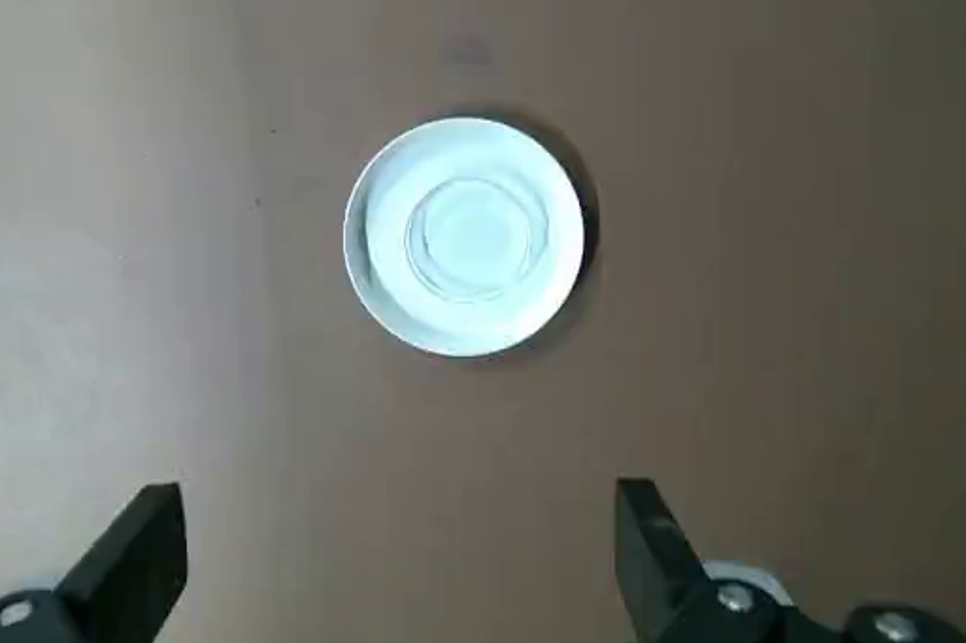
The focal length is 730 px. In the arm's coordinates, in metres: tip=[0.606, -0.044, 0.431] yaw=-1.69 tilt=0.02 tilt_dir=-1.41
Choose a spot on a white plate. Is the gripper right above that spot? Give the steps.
White plate: at (463, 223)
Where the gripper would land: (428, 240)
Offset right in the picture ≈ 0.026 m
Offset up in the picture ≈ 0.014 m
Picture right, in the arm's axes = (cos(yaw), sin(yaw)) = (cos(-1.69), sin(-1.69)) = (-0.119, -0.993)
Picture up, in the arm's axes = (-sin(yaw), cos(yaw)) = (0.993, -0.119)
Move = offset right × picture right + offset up × picture up = 0.026 × (-0.119, -0.993) + 0.014 × (0.993, -0.119) = (0.011, -0.027) m
Goal = tip + move = (0.606, -0.044) + (0.011, -0.027) = (0.617, -0.071) m
Length of the move = √(0.011² + (-0.027)²) = 0.029 m
Lined up (within 0.02 m)? 0.029 ≥ 0.02, so no
